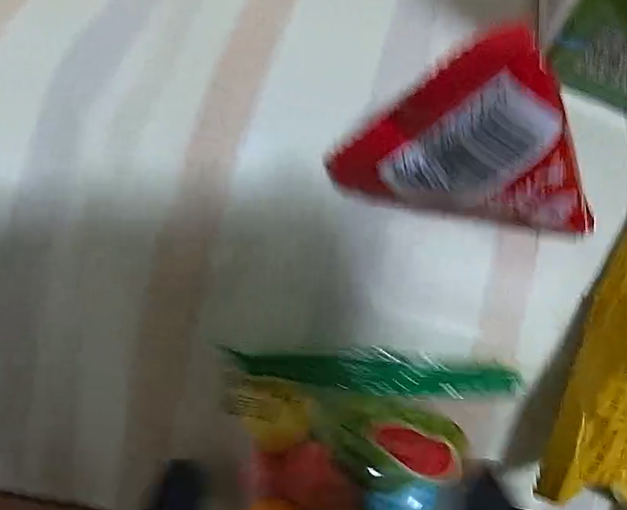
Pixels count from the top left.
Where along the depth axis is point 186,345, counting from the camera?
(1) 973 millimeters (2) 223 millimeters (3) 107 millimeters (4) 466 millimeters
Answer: (3)
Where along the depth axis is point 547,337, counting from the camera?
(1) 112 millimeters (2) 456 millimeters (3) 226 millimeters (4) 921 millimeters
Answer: (1)
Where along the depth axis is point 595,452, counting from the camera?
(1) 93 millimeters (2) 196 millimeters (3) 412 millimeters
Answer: (1)
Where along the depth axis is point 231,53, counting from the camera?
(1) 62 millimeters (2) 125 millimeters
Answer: (2)
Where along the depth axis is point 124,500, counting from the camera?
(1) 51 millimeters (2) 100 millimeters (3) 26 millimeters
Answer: (2)
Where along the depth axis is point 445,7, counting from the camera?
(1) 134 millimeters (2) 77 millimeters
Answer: (1)
